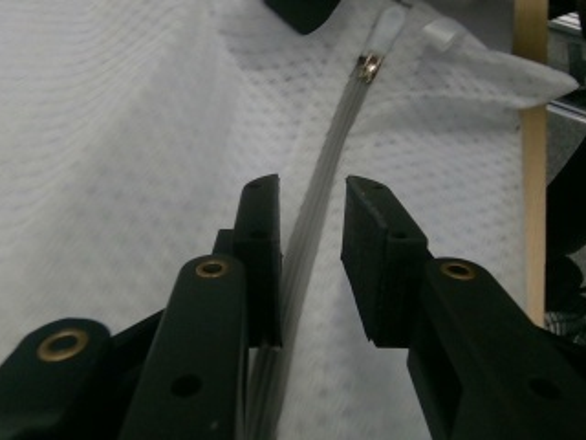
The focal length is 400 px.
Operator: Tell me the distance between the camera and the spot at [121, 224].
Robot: About 14.0 centimetres
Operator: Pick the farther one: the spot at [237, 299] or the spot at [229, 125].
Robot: The spot at [229, 125]
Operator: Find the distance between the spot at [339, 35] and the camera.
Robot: About 18.7 centimetres
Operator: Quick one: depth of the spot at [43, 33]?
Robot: About 17.9 centimetres
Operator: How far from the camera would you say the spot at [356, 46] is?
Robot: About 18.7 centimetres
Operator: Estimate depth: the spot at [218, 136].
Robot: About 16.4 centimetres
